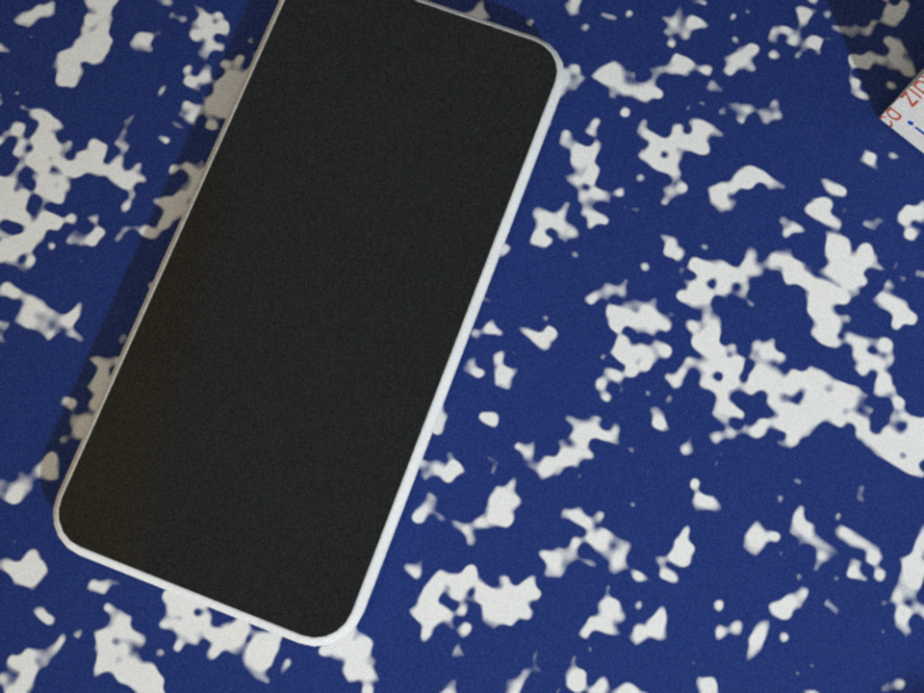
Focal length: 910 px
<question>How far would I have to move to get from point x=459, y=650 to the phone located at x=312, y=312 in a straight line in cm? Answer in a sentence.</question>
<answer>Between point x=459, y=650 and the phone located at x=312, y=312, the distance is 8.6 cm.</answer>
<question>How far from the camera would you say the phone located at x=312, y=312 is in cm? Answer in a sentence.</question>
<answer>The camera sees the phone located at x=312, y=312 at a depth of 21.5 cm.</answer>
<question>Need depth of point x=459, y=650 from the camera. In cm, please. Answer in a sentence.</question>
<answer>From the lens, point x=459, y=650 is about 20.8 cm away.</answer>
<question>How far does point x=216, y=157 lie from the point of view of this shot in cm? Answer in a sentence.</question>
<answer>The depth of point x=216, y=157 is 22.3 cm.</answer>
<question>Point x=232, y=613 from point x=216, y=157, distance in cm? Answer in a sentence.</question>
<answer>The straight-line distance between point x=232, y=613 and point x=216, y=157 is 10.8 cm.</answer>
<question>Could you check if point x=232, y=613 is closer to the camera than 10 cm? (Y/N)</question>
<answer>N</answer>
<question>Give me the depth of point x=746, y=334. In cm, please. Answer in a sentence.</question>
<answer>The distance from the camera to point x=746, y=334 is 22.1 cm.</answer>
